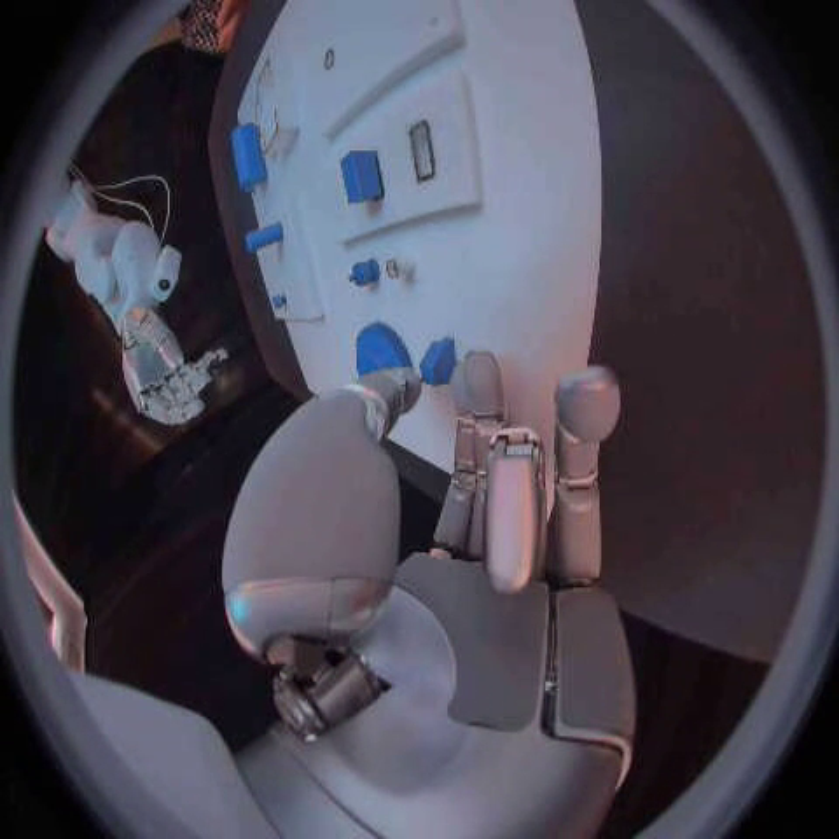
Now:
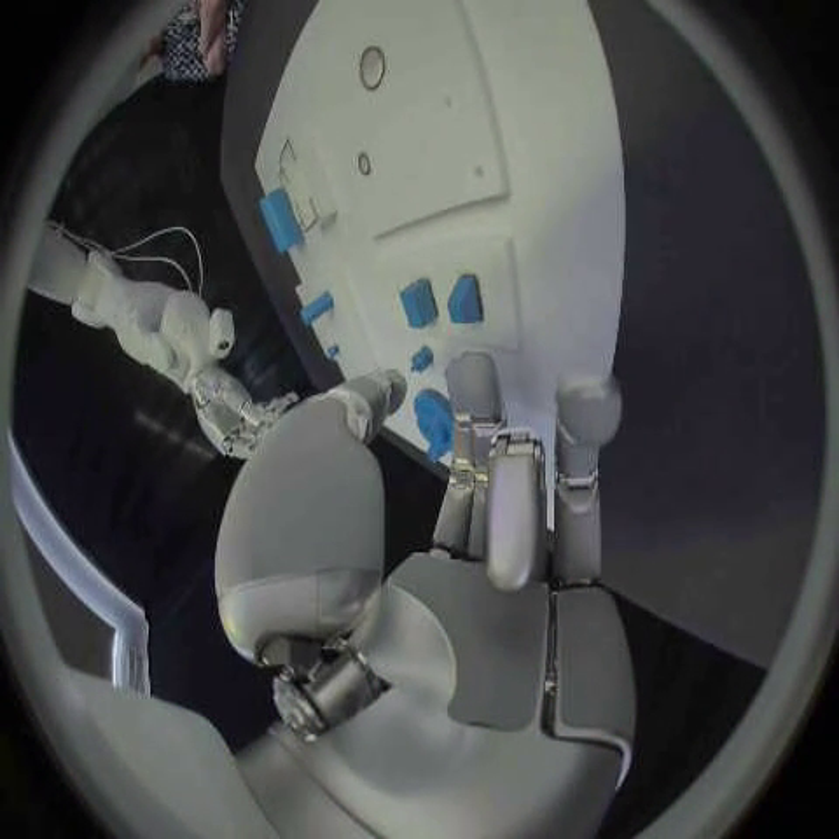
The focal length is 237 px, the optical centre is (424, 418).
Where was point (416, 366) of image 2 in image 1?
[357, 274]
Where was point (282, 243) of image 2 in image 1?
[244, 176]
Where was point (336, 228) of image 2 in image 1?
[296, 147]
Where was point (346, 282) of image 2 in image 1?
[298, 206]
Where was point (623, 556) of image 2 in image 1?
[625, 543]
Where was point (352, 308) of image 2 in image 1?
[300, 237]
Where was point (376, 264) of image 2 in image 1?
[328, 168]
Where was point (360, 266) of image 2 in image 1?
[313, 180]
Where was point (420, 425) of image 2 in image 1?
[361, 372]
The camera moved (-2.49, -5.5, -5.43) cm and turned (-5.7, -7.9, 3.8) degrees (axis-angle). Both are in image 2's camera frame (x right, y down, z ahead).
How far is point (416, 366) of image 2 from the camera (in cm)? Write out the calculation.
Same point in image 1: (357, 274)
Lens distortion: too large to triangulate
Estimated depth ≈ 19.7 cm
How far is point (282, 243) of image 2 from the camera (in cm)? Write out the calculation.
Same point in image 1: (244, 176)
Lens distortion: too large to triangulate
Estimated depth ≈ 22.0 cm
